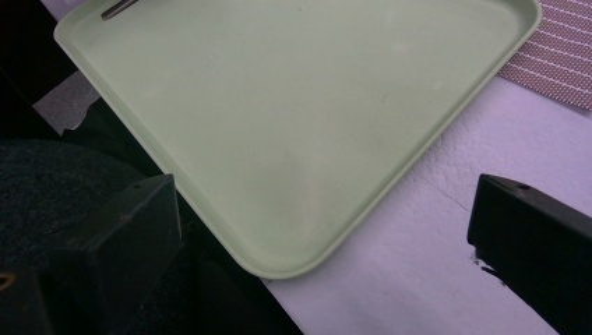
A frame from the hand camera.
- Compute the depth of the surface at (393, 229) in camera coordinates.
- Roughly 17.0 centimeters from the viewpoint.
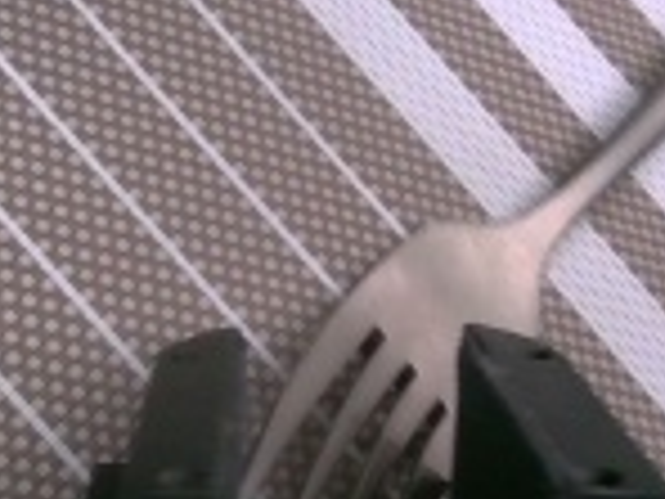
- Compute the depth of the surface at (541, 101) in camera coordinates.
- Roughly 14.0 centimeters from the viewpoint.
